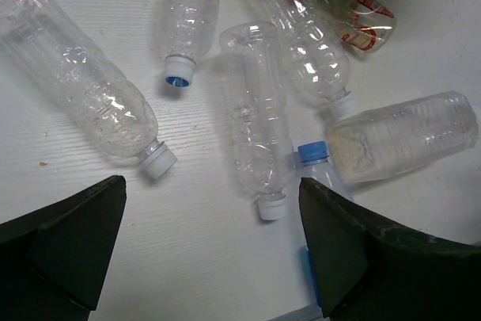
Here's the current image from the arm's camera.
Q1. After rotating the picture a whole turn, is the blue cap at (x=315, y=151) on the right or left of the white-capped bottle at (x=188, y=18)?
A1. right

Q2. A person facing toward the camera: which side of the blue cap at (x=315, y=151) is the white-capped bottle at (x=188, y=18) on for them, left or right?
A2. right

